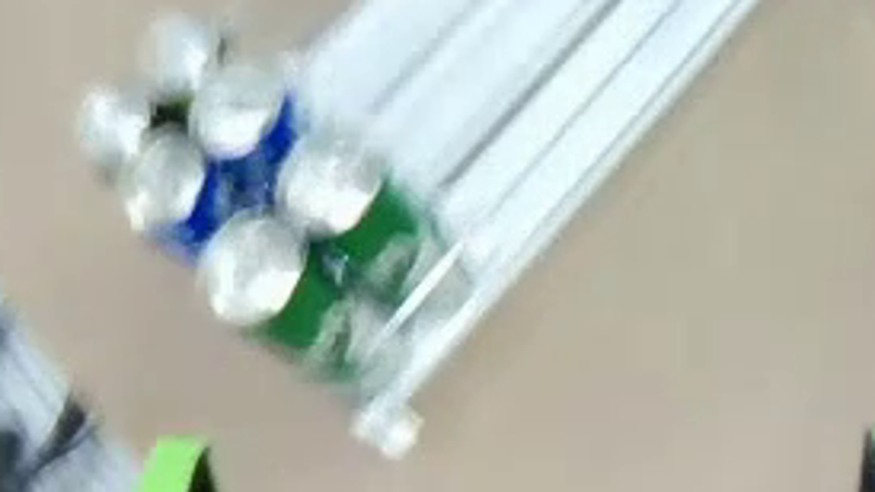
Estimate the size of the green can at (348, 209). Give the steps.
Real span ≈ 8.6 cm
Opposite edges: (298, 148), (410, 284)
Span in pixels = √((410 - 298)² + (284 - 148)²) = 176 px
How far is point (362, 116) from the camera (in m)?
0.694
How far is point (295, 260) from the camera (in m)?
0.495
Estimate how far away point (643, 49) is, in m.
0.669
